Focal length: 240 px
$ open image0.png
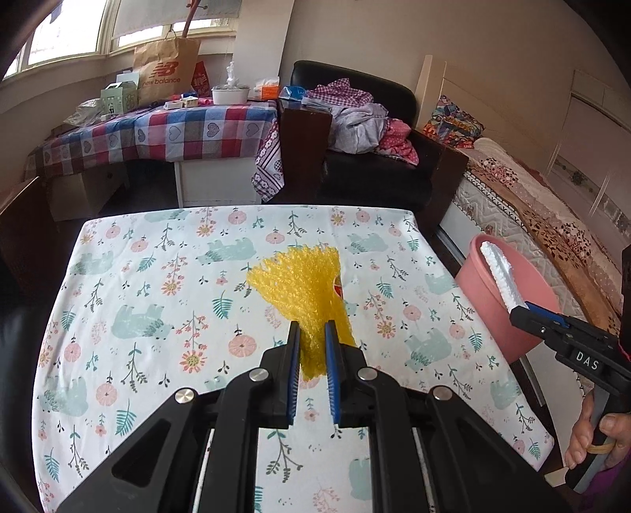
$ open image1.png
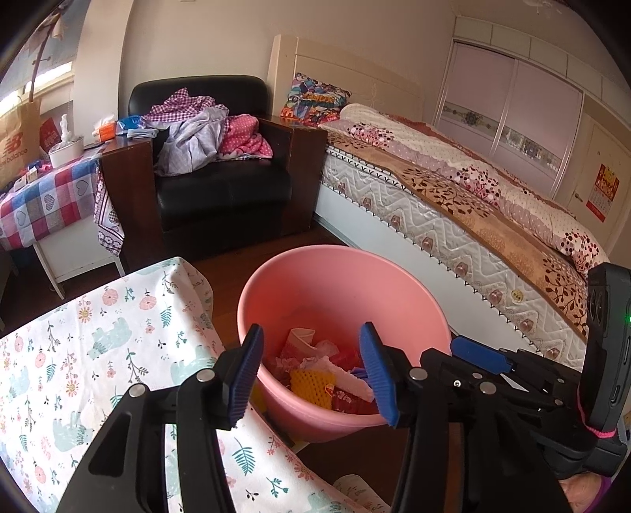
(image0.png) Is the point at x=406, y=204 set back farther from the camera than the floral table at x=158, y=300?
yes

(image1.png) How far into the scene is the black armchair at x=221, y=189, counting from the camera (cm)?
83.1 cm

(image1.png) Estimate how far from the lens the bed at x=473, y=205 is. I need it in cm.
69.4 cm

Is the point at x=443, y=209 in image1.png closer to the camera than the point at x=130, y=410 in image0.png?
no

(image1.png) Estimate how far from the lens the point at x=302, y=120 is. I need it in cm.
124.7 cm

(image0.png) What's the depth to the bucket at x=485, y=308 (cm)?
26.9 cm

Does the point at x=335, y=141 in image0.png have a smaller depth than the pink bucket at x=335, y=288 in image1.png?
no

